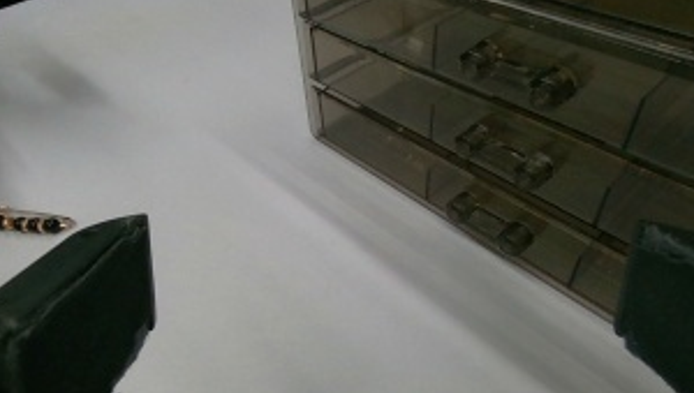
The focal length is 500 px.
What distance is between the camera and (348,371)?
0.602ft

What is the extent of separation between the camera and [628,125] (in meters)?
0.147

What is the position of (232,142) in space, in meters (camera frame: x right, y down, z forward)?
(-0.066, -0.031, 0.287)

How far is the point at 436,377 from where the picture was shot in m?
0.179

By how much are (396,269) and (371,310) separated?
0.90 inches

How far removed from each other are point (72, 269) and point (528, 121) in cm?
14.8

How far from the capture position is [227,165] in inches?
10.76

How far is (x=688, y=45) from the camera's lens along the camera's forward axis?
12.9 cm

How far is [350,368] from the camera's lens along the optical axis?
0.184 m

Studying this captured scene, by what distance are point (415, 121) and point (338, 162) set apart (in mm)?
63

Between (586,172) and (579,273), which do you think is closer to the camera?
(586,172)

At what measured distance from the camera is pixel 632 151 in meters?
0.150

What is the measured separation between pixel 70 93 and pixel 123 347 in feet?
1.080

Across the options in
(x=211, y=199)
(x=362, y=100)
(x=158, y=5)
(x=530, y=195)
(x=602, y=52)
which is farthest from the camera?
(x=158, y=5)

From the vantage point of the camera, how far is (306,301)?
207 mm

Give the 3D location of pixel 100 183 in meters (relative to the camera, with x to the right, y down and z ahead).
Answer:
(-0.136, -0.007, 0.272)

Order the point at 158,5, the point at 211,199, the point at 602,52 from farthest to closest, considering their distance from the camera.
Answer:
the point at 158,5
the point at 211,199
the point at 602,52

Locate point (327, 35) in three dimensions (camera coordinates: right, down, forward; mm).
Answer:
(-9, -72, 226)

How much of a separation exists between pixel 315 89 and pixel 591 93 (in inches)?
5.49

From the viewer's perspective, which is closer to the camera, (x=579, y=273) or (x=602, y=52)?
(x=602, y=52)

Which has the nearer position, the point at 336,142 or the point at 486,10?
the point at 486,10

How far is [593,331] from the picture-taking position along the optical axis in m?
0.186

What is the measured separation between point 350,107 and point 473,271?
9.6cm
